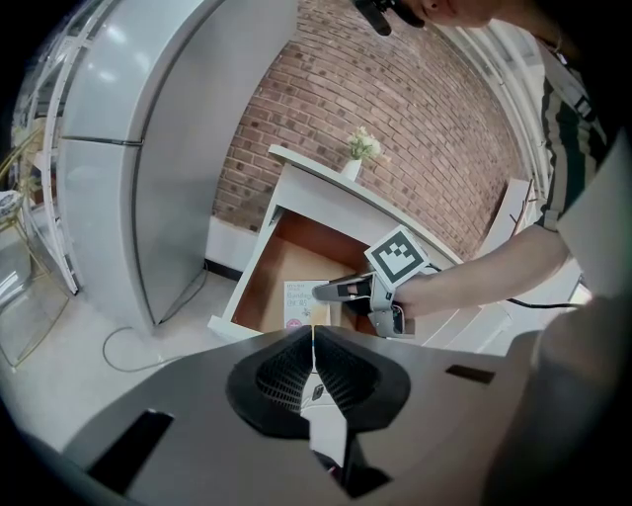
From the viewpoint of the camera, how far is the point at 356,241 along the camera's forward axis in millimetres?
402

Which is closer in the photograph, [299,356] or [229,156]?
[299,356]

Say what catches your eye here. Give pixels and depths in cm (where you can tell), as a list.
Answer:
- flower vase (357, 149): 58.1 cm
- drawer (268, 282): 34.1 cm
- tall fridge (149, 149)
- brick wall (395, 90)
- box (298, 301)

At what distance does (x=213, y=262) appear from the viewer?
0.856 metres

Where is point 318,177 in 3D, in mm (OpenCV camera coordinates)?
(5, -145, 260)

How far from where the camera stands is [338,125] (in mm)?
637

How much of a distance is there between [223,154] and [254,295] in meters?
0.697

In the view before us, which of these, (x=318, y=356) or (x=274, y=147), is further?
(x=274, y=147)

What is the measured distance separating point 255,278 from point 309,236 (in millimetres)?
182

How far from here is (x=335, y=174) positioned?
212 mm

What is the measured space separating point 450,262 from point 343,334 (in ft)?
1.395

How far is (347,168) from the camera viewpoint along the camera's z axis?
26.19 inches

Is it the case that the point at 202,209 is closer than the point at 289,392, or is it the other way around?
the point at 289,392

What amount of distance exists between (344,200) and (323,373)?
276 millimetres

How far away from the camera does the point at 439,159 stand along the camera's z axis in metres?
0.743

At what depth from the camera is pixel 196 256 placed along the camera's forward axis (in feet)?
2.321

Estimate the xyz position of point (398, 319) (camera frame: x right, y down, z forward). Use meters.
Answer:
(0.130, 0.102, 0.207)

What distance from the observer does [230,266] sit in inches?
35.24
